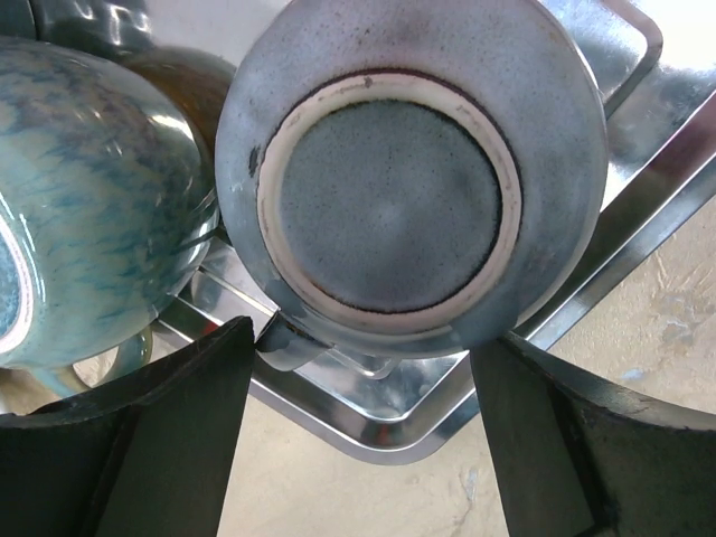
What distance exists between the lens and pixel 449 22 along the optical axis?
2.96 inches

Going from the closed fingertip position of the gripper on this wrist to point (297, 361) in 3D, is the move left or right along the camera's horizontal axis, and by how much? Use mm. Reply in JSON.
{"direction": "left", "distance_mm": 19}

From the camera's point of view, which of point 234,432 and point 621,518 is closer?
point 621,518

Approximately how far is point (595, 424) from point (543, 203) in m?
0.040

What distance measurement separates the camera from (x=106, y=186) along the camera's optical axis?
121 millimetres

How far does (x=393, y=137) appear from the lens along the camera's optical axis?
0.081 meters

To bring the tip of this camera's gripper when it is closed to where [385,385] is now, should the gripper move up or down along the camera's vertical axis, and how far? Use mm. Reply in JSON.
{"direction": "down", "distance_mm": 36}

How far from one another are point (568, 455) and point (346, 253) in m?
0.057

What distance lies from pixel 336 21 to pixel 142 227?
86 mm

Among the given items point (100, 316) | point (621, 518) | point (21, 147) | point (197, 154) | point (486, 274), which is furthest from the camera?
point (197, 154)

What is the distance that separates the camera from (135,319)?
145mm

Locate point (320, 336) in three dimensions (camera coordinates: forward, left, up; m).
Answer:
(0.110, 0.012, -0.015)

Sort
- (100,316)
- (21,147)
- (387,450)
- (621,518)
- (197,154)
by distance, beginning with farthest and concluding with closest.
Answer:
(387,450)
(197,154)
(100,316)
(21,147)
(621,518)

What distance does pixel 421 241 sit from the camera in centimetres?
8.8

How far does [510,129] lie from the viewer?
7.8cm

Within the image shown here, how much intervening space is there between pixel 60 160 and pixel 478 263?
10.8cm

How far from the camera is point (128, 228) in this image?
0.127m

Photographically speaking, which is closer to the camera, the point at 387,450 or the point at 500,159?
the point at 500,159

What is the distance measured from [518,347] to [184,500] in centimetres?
8.5

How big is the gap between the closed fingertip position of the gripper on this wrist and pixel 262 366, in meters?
0.093

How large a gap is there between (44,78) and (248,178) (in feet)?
0.248

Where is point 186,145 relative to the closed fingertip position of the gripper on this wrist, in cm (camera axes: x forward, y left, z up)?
(0.7, 6.3, 6.4)

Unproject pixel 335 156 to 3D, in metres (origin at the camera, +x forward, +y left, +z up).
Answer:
(0.085, 0.006, 0.023)

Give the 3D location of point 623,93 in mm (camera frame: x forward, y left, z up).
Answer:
(145, -86, 61)

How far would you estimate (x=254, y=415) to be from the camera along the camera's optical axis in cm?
24.6

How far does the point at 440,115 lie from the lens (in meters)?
0.077

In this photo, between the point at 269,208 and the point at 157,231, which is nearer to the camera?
the point at 269,208
